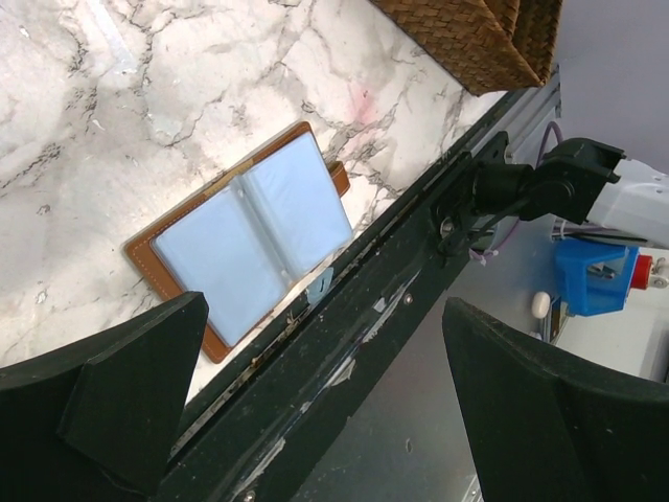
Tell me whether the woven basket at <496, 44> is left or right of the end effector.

Right.

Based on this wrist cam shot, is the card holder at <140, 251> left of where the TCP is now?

Yes.

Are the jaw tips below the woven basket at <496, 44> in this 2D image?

Yes.

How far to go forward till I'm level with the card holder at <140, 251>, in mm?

Approx. 70 mm.

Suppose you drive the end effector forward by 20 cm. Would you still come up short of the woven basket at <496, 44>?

Yes.

